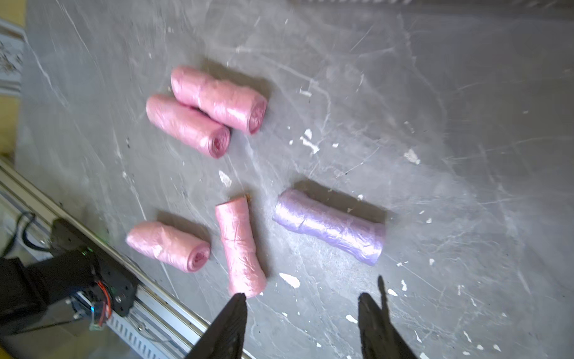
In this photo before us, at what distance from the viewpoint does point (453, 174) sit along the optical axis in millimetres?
184

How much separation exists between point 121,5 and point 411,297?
49.2 cm

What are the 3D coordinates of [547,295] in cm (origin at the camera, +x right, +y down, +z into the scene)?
(22.1, 9.2, 16.8)

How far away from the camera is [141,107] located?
30.9cm

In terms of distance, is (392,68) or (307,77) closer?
(392,68)

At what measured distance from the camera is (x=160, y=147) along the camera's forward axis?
30.4cm

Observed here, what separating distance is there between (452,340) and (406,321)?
0.042 meters

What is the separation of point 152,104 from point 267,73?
0.463 ft

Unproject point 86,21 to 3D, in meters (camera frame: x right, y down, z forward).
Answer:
(-0.295, -0.216, 0.330)

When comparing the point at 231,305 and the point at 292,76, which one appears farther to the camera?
the point at 292,76

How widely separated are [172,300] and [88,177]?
9.31 inches

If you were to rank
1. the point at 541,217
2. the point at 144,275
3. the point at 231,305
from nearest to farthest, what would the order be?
the point at 231,305
the point at 541,217
the point at 144,275

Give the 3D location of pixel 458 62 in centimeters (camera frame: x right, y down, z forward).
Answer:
(14.7, -9.3, 17.6)

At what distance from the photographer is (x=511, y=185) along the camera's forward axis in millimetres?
170

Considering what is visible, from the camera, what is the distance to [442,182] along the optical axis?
0.188 metres

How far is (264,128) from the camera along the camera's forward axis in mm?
246

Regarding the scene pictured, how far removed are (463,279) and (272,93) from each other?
0.841 feet

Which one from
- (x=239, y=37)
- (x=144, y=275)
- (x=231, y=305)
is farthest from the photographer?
(x=144, y=275)

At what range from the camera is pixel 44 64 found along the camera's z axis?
1.226 ft

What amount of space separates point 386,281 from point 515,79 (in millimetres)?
198

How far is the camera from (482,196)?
0.178 meters

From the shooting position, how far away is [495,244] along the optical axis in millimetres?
178

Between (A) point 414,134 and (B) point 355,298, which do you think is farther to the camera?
(B) point 355,298
